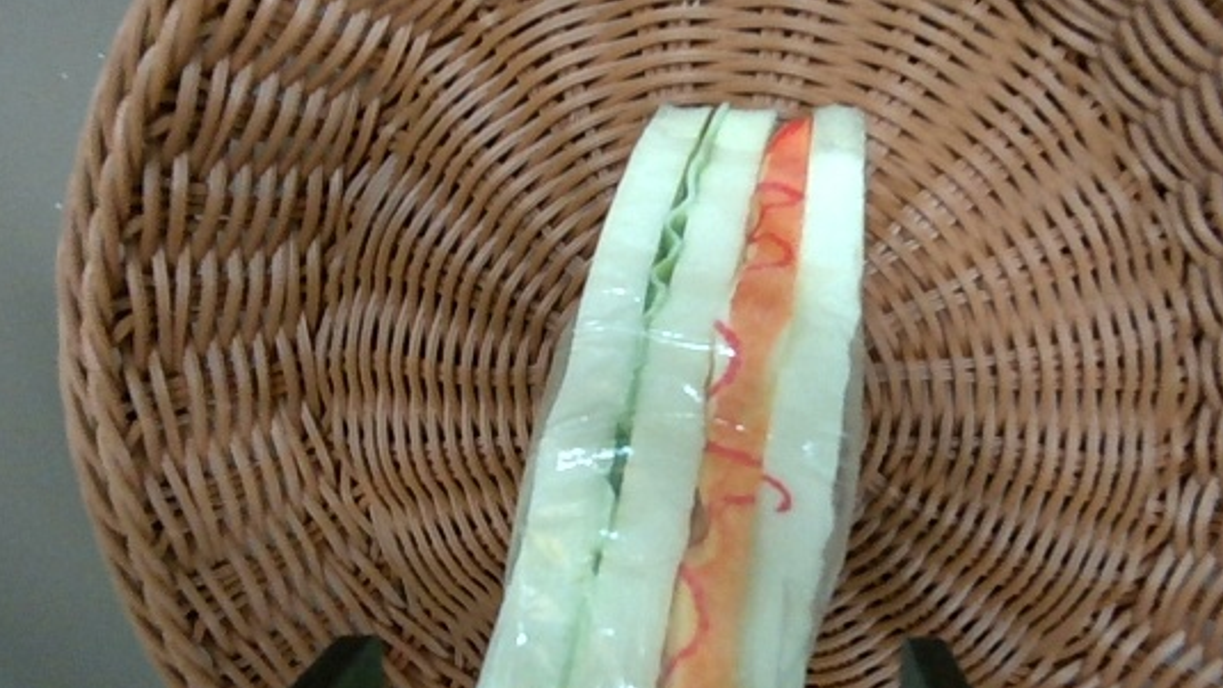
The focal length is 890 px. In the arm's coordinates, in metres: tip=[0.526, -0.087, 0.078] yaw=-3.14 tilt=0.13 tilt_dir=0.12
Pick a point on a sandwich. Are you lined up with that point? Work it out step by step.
Sandwich: pixel (684, 563)
Going straight down, the gripper lands at: (649, 652)
Gap right in the picture ~ 0.011 m
Gap up in the picture ~ 0.027 m
Picture right, in the arm's axes = (cos(yaw), sin(yaw)) = (cos(-3.14), sin(-3.14)) = (-1.000, -0.002)
Picture up, in the arm's axes = (-sin(yaw), cos(yaw)) = (0.002, -1.000)
Move = gap right * picture right + gap up * picture up = 0.011 * (-1.000, -0.002) + 0.027 * (0.002, -1.000) = (-0.011, -0.027) m
New position = tip + move = (0.526, -0.087) + (-0.011, -0.027) = (0.515, -0.114) m
Length of the move = sqrt((-0.011)**2 + (-0.027)**2) = 0.029 m
Lined up (within 0.02 m)? 0.029 >= 0.02, so no
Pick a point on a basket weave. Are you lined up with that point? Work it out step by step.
Basket weave: pixel (1121, 382)
Going straight down, the gripper lands at: (649, 652)
Gap right in the picture ~ 0.101 m
Gap up in the picture ~ 0.040 m
Picture right, in the arm's axes = (cos(yaw), sin(yaw)) = (cos(-3.14), sin(-3.14)) = (-1.000, -0.002)
Picture up, in the arm's axes = (-sin(yaw), cos(yaw)) = (0.002, -1.000)
Move = gap right * picture right + gap up * picture up = 0.101 * (-1.000, -0.002) + 0.040 * (0.002, -1.000) = (-0.101, -0.040) m
New position = tip + move = (0.526, -0.087) + (-0.101, -0.040) = (0.425, -0.127) m
Length of the move = sqrt((-0.101)**2 + (-0.040)**2) = 0.109 m
Lined up (within 0.02 m)? 0.109 >= 0.02, so no
